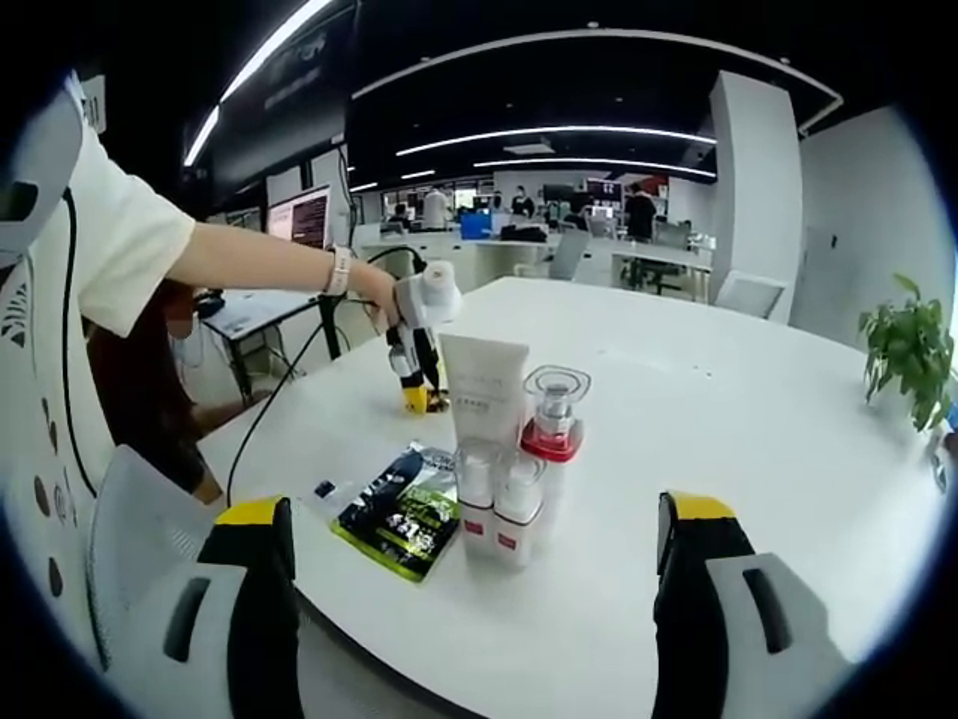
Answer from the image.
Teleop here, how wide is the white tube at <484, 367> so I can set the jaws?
2.0 inches.

